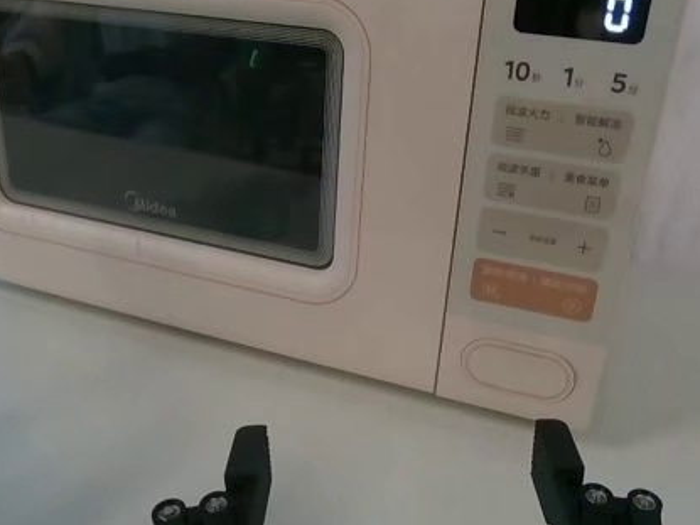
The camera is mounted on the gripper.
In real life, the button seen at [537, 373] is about 0.055 metres long.
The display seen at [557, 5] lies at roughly 0.272 metres from the camera.
